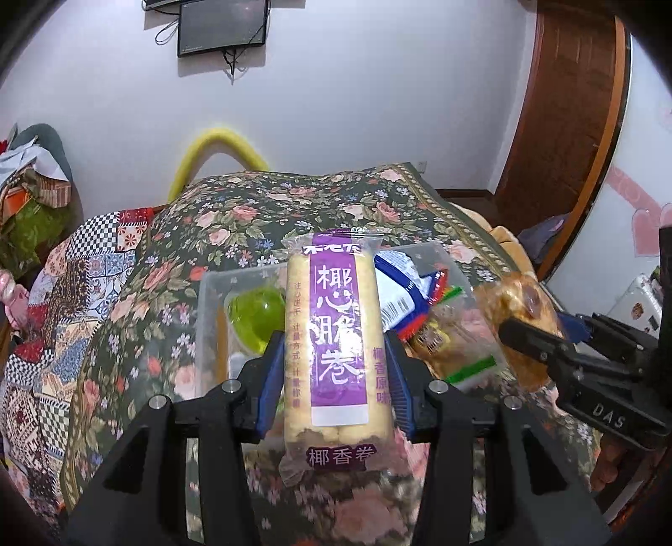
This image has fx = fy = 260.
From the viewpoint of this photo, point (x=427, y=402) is 7 centimeters away.
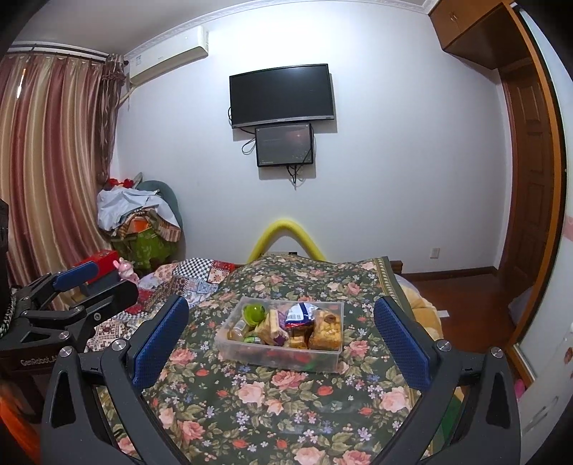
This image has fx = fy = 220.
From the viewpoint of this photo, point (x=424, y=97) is 116 centimeters away.
